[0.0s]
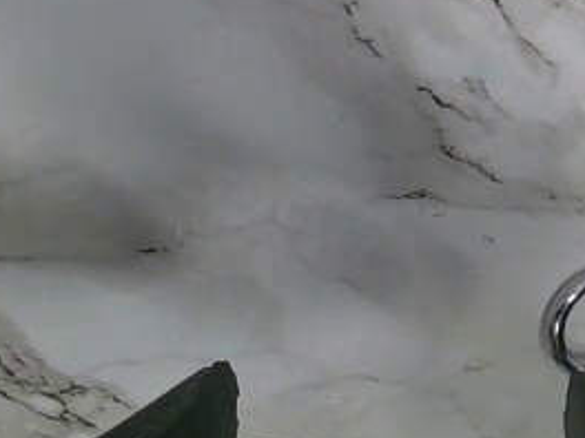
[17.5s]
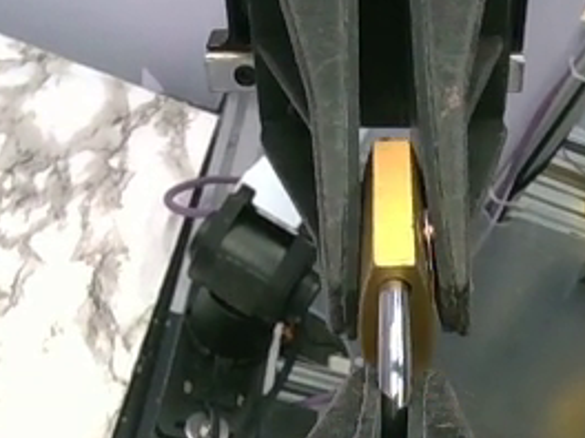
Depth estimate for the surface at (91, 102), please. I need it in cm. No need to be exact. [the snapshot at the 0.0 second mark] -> 15 centimeters
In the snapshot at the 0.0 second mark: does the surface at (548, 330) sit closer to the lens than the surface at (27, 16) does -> No
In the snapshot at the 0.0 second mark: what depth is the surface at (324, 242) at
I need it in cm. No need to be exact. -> 18 centimeters
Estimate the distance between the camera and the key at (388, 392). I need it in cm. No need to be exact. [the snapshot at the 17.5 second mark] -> 13 centimeters
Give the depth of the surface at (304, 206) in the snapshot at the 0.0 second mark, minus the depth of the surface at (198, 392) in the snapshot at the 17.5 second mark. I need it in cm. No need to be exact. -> -47 centimeters
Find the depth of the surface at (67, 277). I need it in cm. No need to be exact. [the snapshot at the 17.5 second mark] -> 68 centimeters
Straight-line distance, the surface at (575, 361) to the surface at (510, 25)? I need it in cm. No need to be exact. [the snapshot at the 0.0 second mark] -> 9 centimeters
